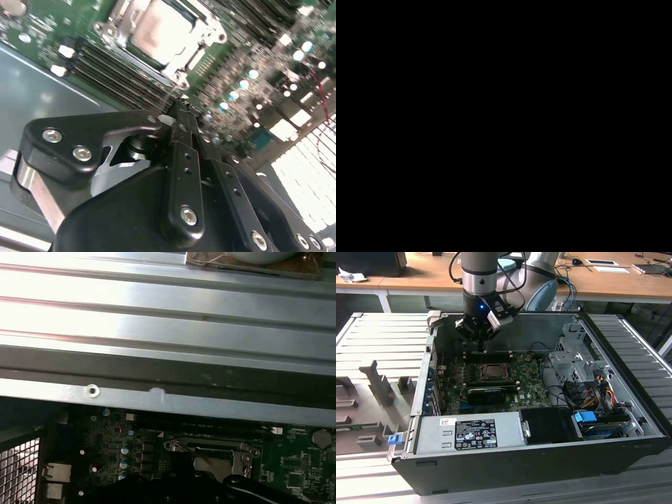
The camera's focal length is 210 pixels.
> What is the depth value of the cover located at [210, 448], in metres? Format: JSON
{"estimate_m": 0.22}
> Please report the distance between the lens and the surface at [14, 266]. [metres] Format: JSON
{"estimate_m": 0.24}
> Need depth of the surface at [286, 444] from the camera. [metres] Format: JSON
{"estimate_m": 0.22}
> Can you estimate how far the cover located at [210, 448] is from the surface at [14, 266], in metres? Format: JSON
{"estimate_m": 0.31}
